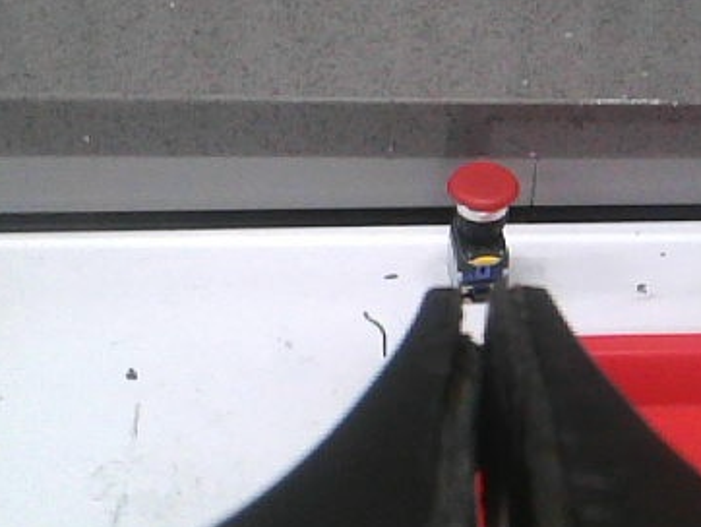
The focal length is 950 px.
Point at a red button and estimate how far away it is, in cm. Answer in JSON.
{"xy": [483, 186], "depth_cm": 50.9}
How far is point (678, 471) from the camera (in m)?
0.077
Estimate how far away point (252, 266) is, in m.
0.556
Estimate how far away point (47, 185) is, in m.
0.557
